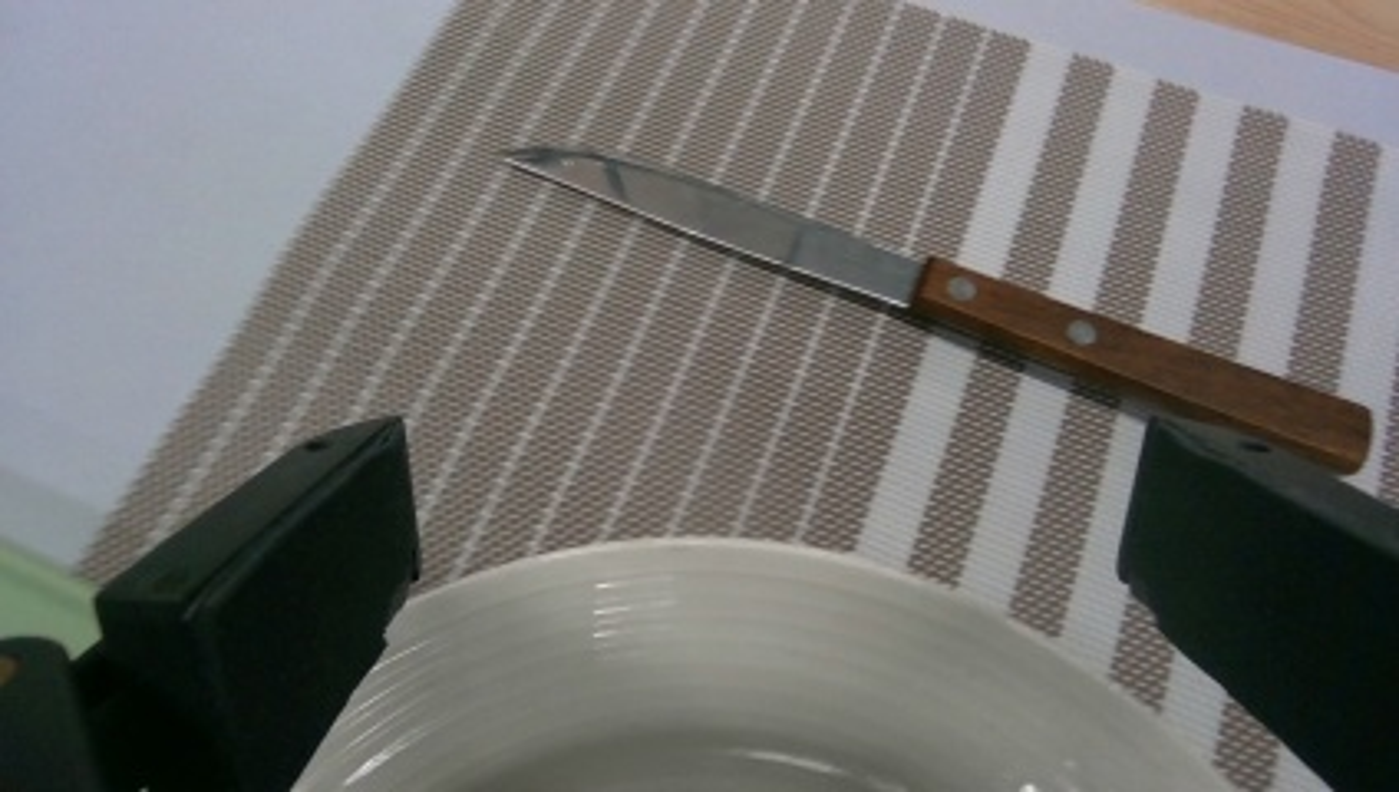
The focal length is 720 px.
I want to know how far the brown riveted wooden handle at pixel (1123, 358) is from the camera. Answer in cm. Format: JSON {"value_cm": 15.4}
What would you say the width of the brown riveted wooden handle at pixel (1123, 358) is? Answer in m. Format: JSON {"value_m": 0.013}
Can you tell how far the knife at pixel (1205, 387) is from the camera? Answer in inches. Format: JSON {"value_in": 6.0}
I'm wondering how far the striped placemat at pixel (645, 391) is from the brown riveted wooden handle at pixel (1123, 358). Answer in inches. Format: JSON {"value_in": 4.1}
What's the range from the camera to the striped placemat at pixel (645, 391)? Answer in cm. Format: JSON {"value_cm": 16.4}
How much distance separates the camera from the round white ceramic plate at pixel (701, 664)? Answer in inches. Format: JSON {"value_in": 4.6}
